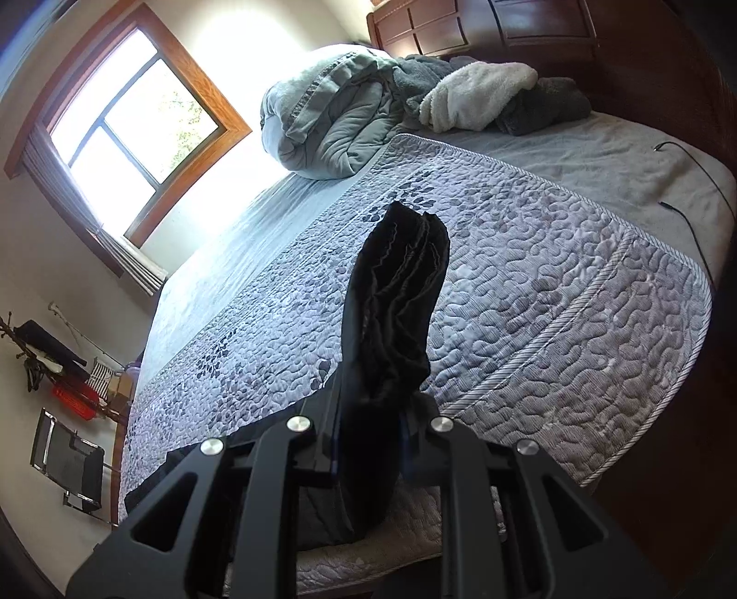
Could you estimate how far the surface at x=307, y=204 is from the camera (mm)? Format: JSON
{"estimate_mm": 914}
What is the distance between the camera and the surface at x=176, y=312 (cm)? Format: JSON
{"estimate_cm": 109.7}
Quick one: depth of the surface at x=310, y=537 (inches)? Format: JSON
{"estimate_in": 9.4}
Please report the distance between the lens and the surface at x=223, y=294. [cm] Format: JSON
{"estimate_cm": 87.9}
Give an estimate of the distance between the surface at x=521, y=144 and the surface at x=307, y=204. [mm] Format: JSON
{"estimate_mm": 694}
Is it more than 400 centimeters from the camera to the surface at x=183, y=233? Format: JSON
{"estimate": false}
